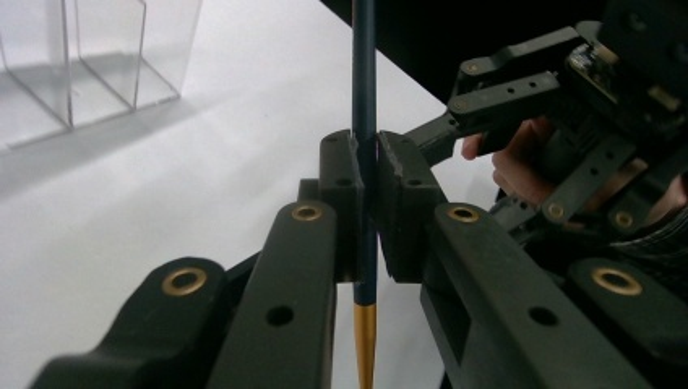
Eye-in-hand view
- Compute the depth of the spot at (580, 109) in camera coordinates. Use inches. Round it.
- That's 6 inches.
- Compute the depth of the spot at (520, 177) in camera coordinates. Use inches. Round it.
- That's 8 inches.
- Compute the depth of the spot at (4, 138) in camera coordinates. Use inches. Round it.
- That's 7 inches.
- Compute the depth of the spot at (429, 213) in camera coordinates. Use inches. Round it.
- That's 3 inches.
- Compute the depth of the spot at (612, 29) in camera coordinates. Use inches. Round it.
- That's 5 inches.
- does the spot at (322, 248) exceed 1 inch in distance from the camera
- yes
